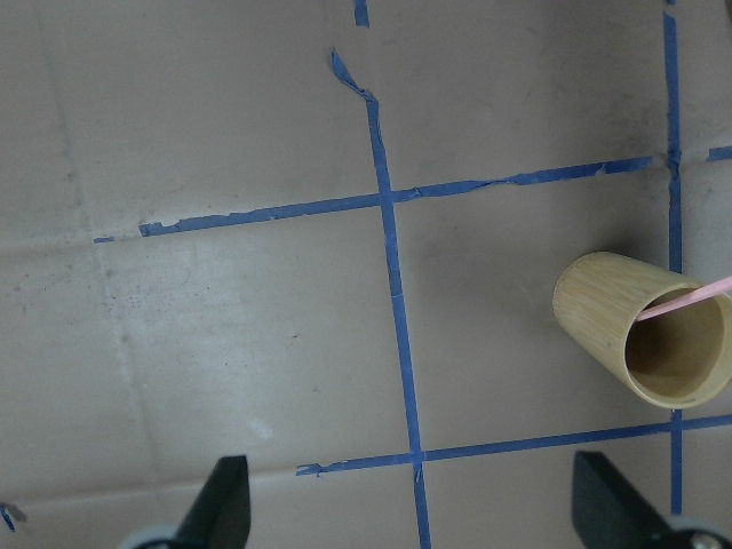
Estimate how far the tan cup at (606,315) sits to the left or right of the gripper tips. Measure in centimeters.
right 14.9cm
What is the depth gap between the gripper fingertips and the tan cup at (606,315), along the approach direction only? Measure in centimeters.
20.0cm
Does the robot need to move its hand up or down, as its camera sees things, to point at the tan cup at (606,315)?
up
